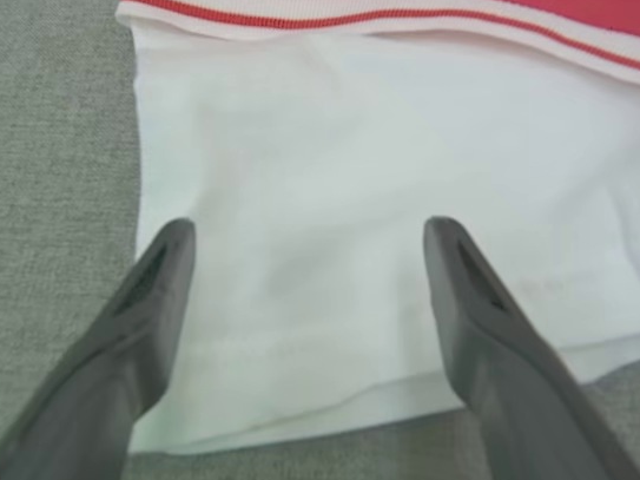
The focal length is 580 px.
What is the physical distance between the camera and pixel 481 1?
0.468 ft

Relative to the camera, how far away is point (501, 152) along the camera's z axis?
0.422 feet

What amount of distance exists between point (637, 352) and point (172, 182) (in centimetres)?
9.9

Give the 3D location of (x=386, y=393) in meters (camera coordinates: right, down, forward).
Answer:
(0.012, 0.029, 0.113)

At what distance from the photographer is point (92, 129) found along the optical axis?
14.1 centimetres

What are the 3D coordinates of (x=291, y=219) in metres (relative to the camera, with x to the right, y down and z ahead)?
(-0.007, -0.004, 0.127)

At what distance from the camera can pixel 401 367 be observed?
114 millimetres

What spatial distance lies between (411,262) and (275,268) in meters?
0.028

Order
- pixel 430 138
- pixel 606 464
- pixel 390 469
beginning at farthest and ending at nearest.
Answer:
pixel 430 138 → pixel 390 469 → pixel 606 464

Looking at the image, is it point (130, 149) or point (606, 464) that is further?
point (130, 149)

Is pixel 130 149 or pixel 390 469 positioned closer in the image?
pixel 390 469

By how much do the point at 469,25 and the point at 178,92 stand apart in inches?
2.85

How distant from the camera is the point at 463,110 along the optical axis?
0.134m

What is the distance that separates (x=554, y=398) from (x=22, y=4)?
175 mm

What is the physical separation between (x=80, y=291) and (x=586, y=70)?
124mm

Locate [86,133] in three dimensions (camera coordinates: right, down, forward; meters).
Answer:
(-0.058, -0.026, 0.140)

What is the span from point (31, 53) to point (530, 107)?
13.2 cm

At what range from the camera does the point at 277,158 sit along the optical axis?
131 mm

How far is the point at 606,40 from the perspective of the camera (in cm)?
13.3

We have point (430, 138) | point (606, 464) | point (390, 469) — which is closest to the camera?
point (606, 464)

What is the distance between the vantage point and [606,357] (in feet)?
0.368

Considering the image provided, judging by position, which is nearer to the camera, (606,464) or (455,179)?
(606,464)

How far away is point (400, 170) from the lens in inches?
5.10
